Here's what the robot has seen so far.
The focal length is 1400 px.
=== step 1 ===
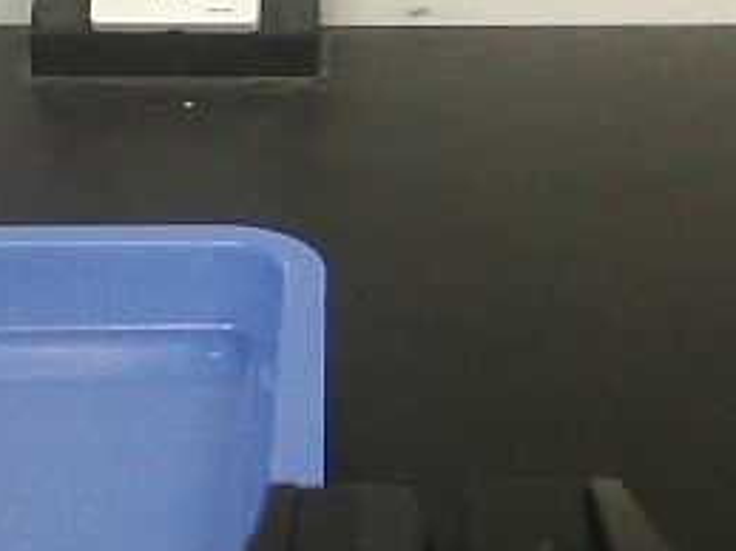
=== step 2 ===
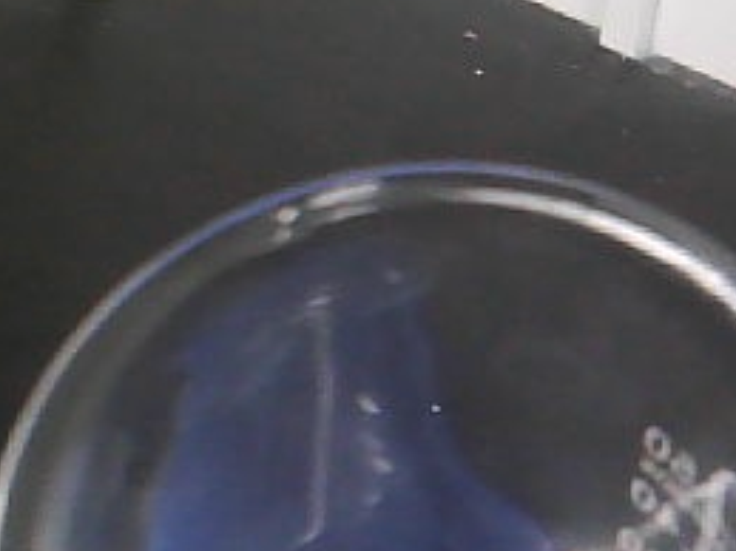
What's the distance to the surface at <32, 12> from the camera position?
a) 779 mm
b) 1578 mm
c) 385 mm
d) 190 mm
a
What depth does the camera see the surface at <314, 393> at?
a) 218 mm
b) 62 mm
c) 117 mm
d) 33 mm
c
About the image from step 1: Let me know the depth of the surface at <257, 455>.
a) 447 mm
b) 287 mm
a
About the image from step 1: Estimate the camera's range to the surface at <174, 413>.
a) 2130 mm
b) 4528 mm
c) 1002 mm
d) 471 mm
d
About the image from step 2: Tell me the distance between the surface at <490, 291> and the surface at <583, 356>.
9 mm
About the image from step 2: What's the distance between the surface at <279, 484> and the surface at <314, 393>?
8 mm
